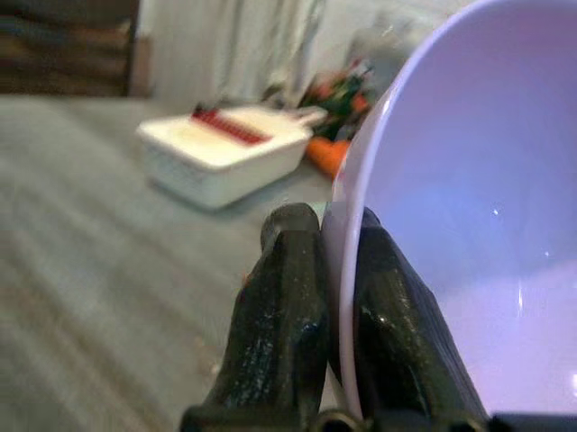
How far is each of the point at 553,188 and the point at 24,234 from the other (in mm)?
303

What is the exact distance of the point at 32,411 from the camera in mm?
160

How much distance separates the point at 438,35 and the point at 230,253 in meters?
0.245

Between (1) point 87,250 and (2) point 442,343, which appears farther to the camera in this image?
(1) point 87,250

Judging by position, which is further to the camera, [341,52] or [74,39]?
[74,39]

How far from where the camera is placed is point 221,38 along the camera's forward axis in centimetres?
84.7

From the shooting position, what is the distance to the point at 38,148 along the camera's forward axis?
35.3 cm

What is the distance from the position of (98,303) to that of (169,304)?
4.0 centimetres

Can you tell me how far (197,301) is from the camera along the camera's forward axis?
0.784 feet

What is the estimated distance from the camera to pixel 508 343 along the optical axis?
0.138m

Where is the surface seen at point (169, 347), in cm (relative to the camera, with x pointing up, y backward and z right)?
(-7.6, -20.4, -6.6)

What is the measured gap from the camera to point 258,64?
2.692ft

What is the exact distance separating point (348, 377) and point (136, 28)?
111.3cm

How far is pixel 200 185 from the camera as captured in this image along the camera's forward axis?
299 millimetres

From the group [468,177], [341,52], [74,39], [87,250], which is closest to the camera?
[468,177]

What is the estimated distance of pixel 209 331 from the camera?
221mm

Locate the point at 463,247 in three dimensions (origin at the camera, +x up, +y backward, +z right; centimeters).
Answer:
(-1.3, -13.5, 6.5)

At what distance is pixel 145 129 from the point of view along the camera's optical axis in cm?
31.8

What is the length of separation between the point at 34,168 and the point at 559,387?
38.8 centimetres

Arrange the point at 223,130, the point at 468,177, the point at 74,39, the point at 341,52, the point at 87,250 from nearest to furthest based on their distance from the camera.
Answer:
the point at 468,177, the point at 87,250, the point at 223,130, the point at 341,52, the point at 74,39

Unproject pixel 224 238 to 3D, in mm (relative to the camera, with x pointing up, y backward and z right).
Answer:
(-23, -306, -54)

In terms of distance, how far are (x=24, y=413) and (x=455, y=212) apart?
0.197m

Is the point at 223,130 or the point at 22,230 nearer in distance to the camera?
the point at 22,230
